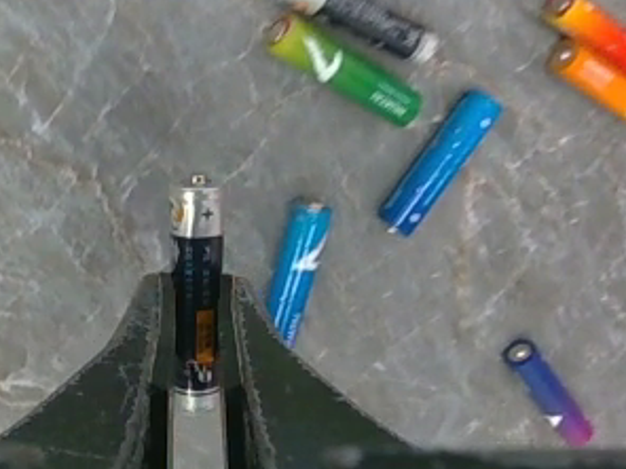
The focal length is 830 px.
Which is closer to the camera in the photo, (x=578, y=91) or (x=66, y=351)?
(x=66, y=351)

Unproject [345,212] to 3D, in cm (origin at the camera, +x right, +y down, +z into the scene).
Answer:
(0.8, -0.6, 22.4)

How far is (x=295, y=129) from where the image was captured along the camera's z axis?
210 millimetres

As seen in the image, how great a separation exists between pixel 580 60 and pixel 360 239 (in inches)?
2.97

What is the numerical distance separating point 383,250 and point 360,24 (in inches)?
2.56

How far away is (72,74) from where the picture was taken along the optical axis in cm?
18.2

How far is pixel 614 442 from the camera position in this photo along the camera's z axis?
0.976 feet

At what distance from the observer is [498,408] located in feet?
0.884

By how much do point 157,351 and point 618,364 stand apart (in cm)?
21.6

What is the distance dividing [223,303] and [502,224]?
0.128 metres

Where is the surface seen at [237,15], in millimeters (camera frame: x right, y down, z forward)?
(-18, -52, 194)

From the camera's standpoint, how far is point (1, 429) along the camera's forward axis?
0.201 m

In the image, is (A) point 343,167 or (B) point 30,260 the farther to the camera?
(A) point 343,167

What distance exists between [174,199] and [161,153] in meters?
0.056

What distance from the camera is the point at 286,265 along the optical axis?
0.213 meters

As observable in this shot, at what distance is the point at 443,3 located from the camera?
0.216 m

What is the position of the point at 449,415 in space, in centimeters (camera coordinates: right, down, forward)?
(4.1, 5.5, 26.2)

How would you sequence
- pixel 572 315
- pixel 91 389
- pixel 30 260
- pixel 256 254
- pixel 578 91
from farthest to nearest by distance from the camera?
pixel 572 315 → pixel 578 91 → pixel 256 254 → pixel 30 260 → pixel 91 389

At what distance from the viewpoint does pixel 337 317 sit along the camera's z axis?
9.19 inches

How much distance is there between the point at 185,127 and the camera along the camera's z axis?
0.647ft

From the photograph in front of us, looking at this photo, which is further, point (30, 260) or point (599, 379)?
point (599, 379)

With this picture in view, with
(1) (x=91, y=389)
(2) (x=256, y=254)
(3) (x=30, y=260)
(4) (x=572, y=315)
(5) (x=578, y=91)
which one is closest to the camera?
(1) (x=91, y=389)
